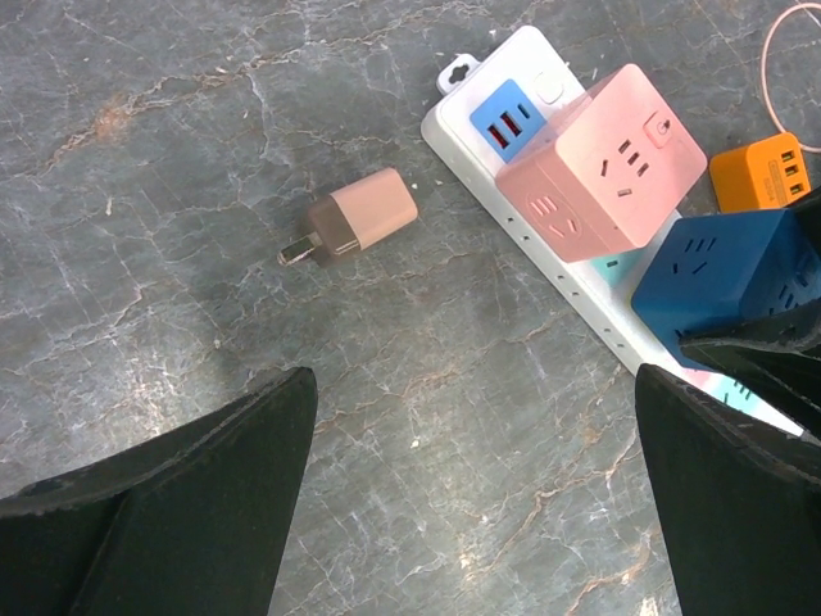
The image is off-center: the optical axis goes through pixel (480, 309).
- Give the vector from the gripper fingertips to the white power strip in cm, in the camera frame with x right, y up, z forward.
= 6.2, 3.3, 14.5
